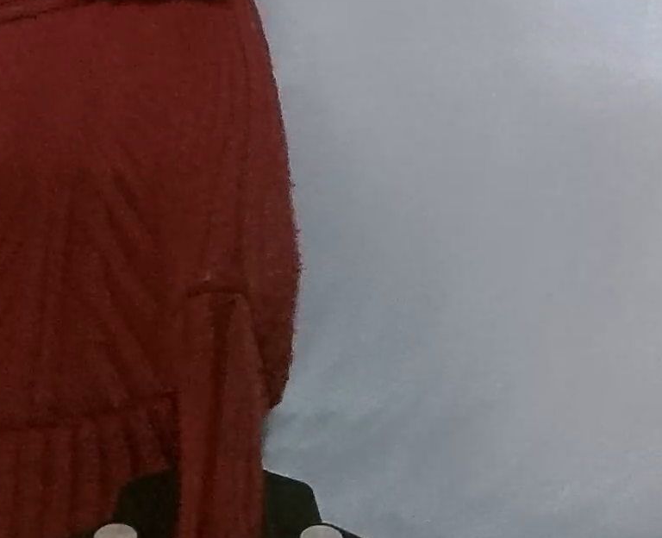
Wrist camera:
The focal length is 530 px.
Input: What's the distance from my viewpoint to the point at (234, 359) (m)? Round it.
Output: Roughly 0.12 m.
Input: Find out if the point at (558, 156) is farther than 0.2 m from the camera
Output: Yes.
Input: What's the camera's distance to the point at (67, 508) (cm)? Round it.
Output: Roughly 12 cm.
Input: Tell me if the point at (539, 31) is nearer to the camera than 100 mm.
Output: No.
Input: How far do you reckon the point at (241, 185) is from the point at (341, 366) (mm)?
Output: Roughly 70 mm.
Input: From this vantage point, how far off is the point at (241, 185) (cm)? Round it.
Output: Roughly 18 cm.
